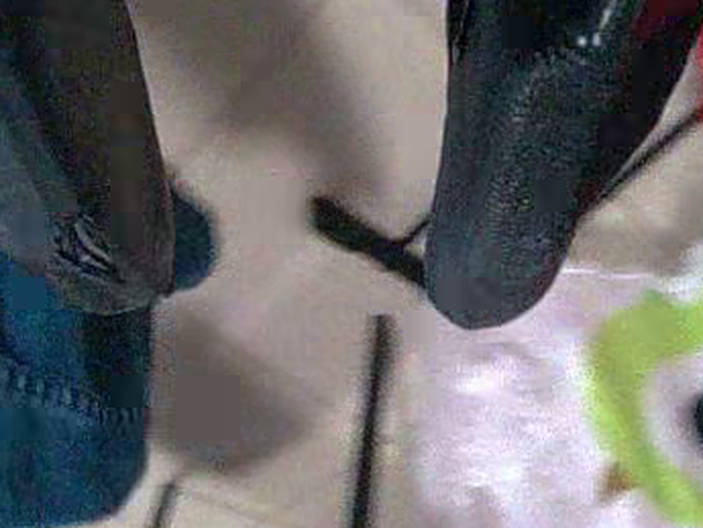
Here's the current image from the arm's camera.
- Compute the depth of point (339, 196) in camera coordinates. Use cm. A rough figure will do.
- ~99 cm
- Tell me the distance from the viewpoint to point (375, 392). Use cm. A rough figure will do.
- ~106 cm
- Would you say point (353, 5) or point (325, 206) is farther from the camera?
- point (325, 206)
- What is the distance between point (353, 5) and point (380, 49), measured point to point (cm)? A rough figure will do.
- ~5 cm
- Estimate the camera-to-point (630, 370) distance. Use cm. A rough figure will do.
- ~71 cm
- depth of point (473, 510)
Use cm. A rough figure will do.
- ~65 cm
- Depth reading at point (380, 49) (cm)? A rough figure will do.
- ~88 cm
